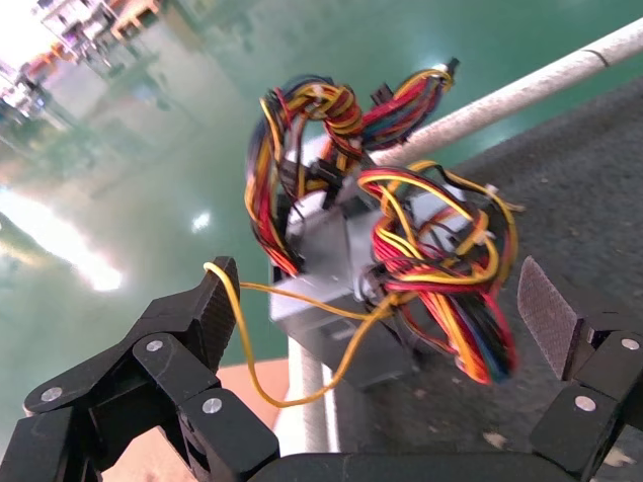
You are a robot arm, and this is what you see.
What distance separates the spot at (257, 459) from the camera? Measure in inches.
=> roughly 2.8in
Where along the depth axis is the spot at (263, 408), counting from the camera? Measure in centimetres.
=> roughly 44.5cm
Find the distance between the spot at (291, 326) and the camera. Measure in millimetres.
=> roughly 328mm
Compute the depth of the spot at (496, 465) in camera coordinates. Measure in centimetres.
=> roughly 6.4cm
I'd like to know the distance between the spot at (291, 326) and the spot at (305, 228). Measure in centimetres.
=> roughly 7.5cm
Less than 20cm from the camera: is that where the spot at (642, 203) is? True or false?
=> false
